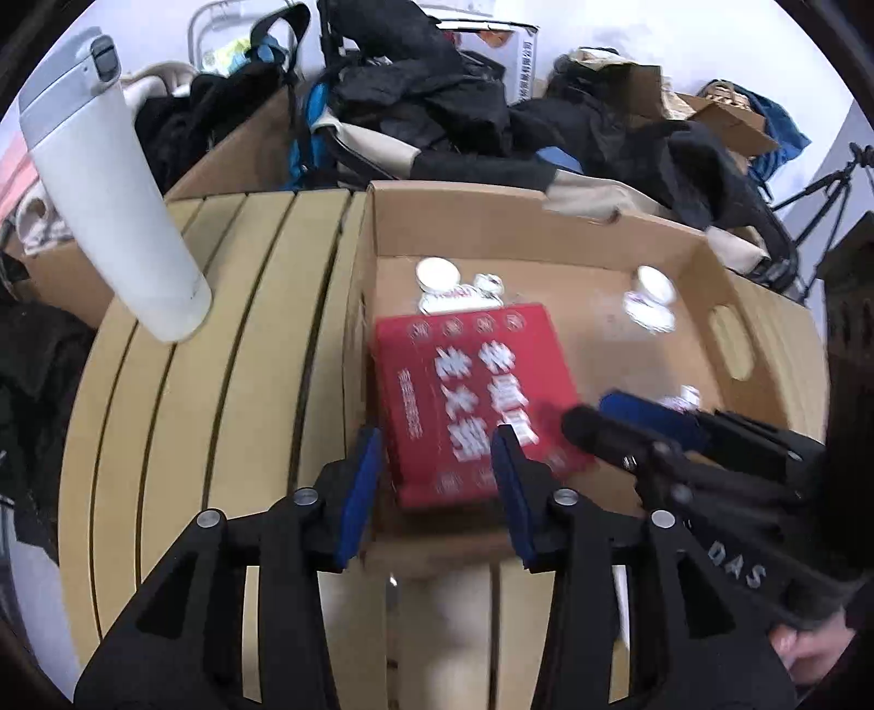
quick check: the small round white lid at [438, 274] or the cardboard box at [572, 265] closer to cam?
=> the small round white lid
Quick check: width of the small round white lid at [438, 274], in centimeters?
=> 3 centimeters
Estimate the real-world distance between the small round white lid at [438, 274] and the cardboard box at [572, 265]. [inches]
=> 5 inches
